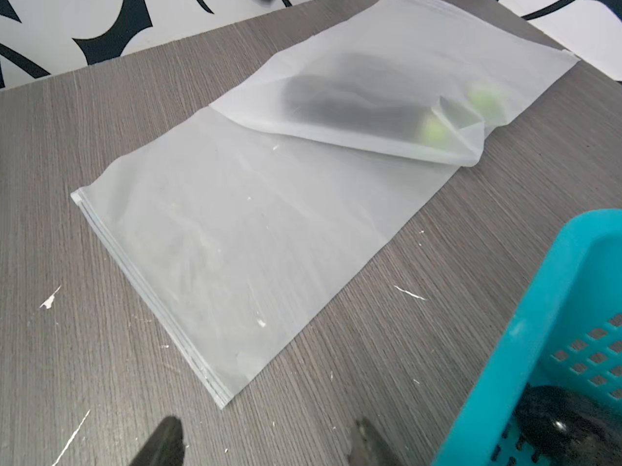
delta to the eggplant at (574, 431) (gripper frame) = Right by 154 mm, down by 68 mm, forward by 50 mm.
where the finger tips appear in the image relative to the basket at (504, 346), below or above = Below.
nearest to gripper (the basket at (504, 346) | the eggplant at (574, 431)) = The basket.
